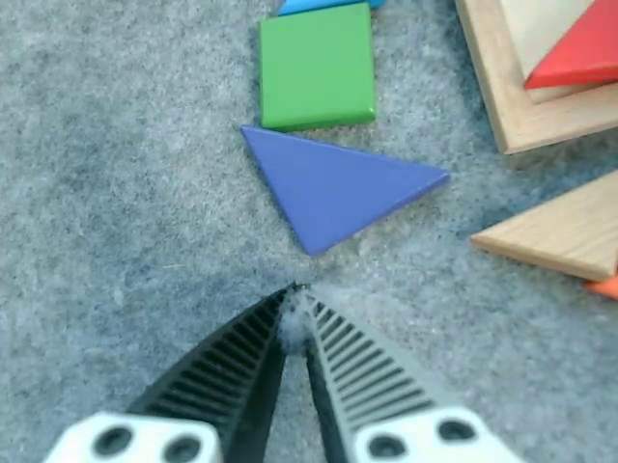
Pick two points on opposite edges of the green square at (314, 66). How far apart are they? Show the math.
Real size ≈ 3.4 cm
Opposite edges: (261, 69), (373, 63)
Size in the image = √((373 − 261)² + (69 − 63)²) = 112 px
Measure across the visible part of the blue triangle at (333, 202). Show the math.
Real size ≈ 3.1 cm
Opposite edges: (322, 251), (346, 148)
Size in the image = √((346 − 322)² + (251 − 148)²) = 106 px
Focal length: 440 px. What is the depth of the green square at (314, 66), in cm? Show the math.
Depth = focal length × real size ÷ size in the image = 440 × 3.4 ÷ 112 = 13.4 cm
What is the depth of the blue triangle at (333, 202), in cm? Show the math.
Depth = focal length × real size ÷ size in the image = 440 × 3.1 ÷ 106 = 12.9 cm
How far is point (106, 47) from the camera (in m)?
0.155
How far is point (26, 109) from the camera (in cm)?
16.0
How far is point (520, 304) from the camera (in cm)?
12.2
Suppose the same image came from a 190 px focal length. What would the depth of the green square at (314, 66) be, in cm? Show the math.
Depth = focal length × real size ÷ size in the image = 190 × 3.4 ÷ 112 = 5.8 cm
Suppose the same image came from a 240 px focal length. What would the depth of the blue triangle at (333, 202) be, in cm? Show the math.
Depth = focal length × real size ÷ size in the image = 240 × 3.1 ÷ 106 = 7.0 cm
